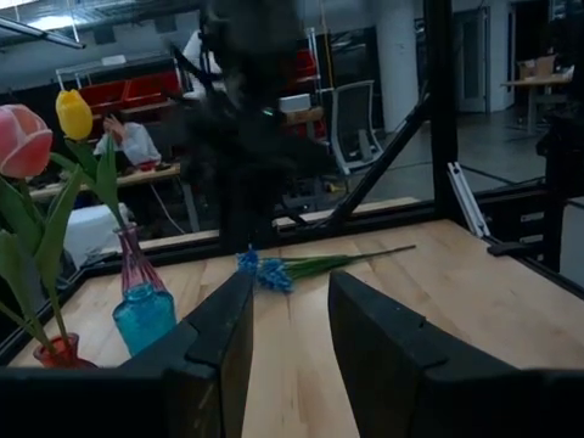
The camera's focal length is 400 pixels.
Depth estimate for the surface at (410, 29), please. Approximately 186.2 inches.
Has the surface at (21, 56) got more than 300 inches of space between it and the camera? (Y/N) N.
What's the depth of the surface at (524, 336) in this frame? Approximately 17.1 inches.
Along the viewing direction, how far away is the surface at (320, 392)? Approximately 15.5 inches.
So how far away from us is the surface at (219, 189) in this picture? Approximately 14.4 inches.
Can you tell how far the surface at (146, 215) is from the camera? Approximately 129.8 inches.
